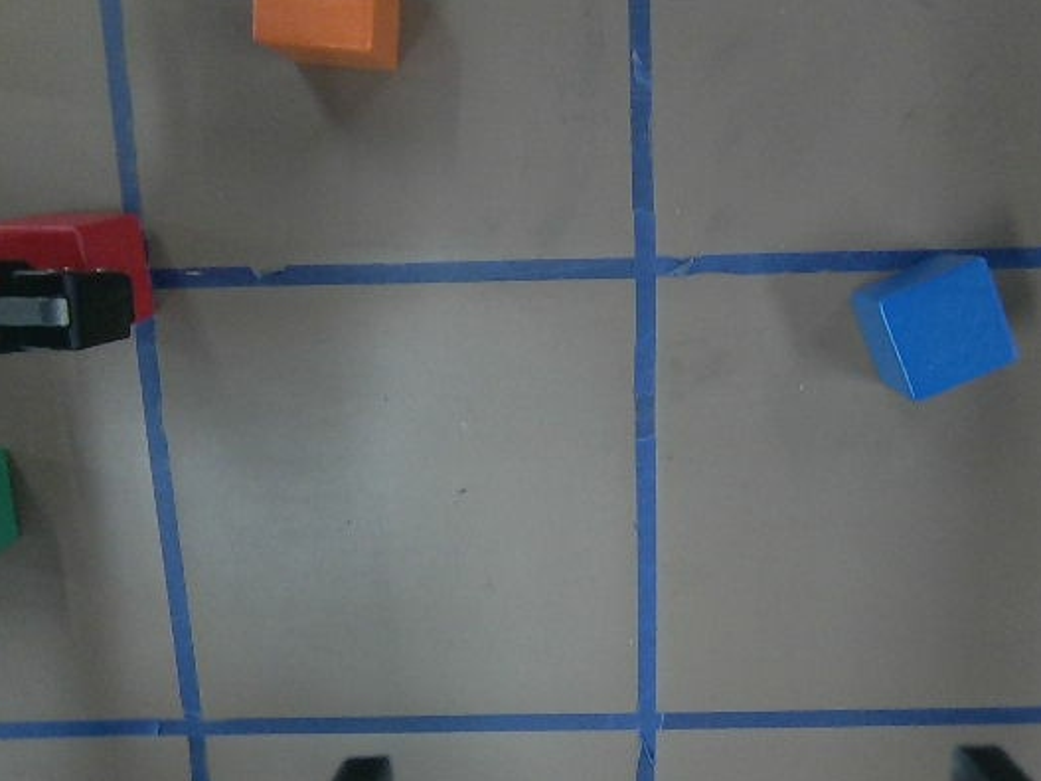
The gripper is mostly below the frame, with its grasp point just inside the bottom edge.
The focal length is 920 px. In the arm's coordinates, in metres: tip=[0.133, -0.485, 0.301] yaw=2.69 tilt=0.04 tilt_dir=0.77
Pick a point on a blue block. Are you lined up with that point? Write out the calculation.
Blue block: at (931, 321)
Where the gripper would land: (631, 467)
Offset right in the picture ≈ 0.128 m
Offset up in the picture ≈ 0.072 m
Picture right, in the arm's axes = (cos(yaw), sin(yaw)) = (cos(2.69), sin(2.69)) = (-0.900, 0.436)
Picture up, in the arm's axes = (-sin(yaw), cos(yaw)) = (-0.436, -0.900)
Move = offset right × picture right + offset up × picture up = 0.128 × (-0.900, 0.436) + 0.072 × (-0.436, -0.900) = (-0.147, -0.009) m
Target = tip + move = (0.133, -0.485) + (-0.147, -0.009) = (-0.014, -0.494) m
Length of the move = √((-0.147)² + (-0.009)²) = 0.147 m
Lined up (within 0.02 m)? 0.147 ≥ 0.02, so no
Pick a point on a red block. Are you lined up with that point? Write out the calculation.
Red block: at (56, 242)
Where the gripper would land: (631, 467)
Offset right in the picture ≈ -0.245 m
Offset up in the picture ≈ 0.113 m
Picture right, in the arm's axes = (cos(yaw), sin(yaw)) = (cos(2.69), sin(2.69)) = (-0.900, 0.436)
Picture up, in the arm's axes = (-sin(yaw), cos(yaw)) = (-0.436, -0.900)
Move = offset right × picture right + offset up × picture up = -0.245 × (-0.900, 0.436) + 0.113 × (-0.436, -0.900) = (0.171, -0.209) m
Target = tip + move = (0.133, -0.485) + (0.171, -0.209) = (0.304, -0.694) m
Length of the move = √(0.171² + (-0.209)²) = 0.270 m
Lined up (within 0.02 m)? 0.270 ≥ 0.02, so no
